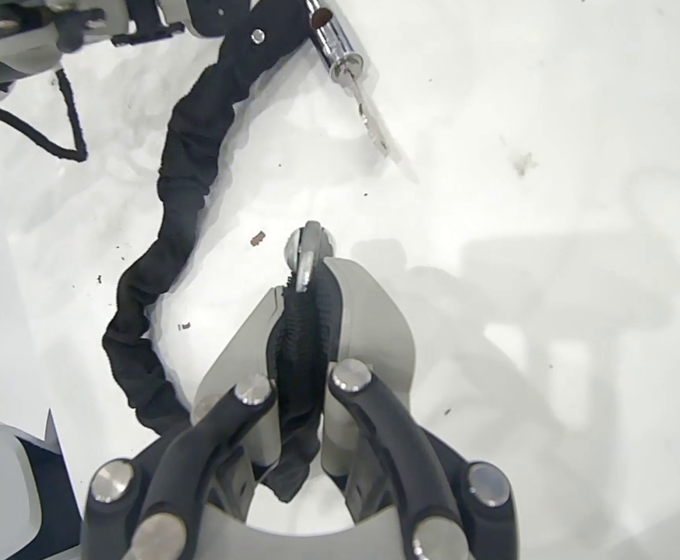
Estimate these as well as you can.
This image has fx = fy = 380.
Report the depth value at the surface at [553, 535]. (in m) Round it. 0.13 meters
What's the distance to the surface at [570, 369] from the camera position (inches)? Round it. 5 inches
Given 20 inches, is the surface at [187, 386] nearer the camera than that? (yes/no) Yes
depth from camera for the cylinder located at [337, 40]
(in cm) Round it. 17 centimeters
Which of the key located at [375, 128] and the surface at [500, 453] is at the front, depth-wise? The surface at [500, 453]
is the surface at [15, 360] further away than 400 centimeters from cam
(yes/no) No
